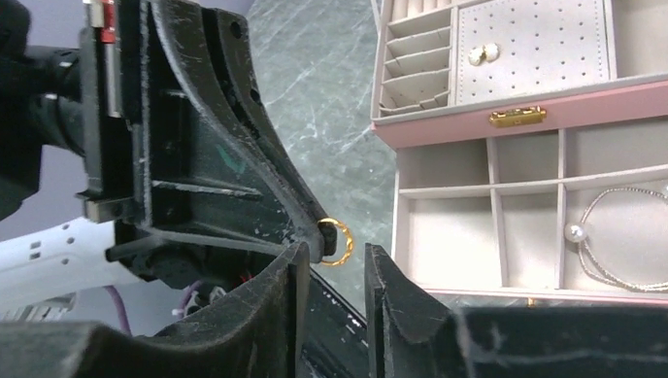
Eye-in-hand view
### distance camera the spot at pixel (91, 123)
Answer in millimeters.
180 mm from the camera.

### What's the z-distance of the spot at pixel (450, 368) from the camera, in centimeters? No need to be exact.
That's 4 cm.

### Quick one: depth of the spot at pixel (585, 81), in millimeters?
It's 270 mm away.

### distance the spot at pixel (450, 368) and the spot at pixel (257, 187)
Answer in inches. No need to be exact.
Approximately 6 in.

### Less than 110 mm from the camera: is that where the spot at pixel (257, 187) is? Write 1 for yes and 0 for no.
0

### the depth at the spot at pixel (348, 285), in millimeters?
The spot at pixel (348, 285) sits about 406 mm away.

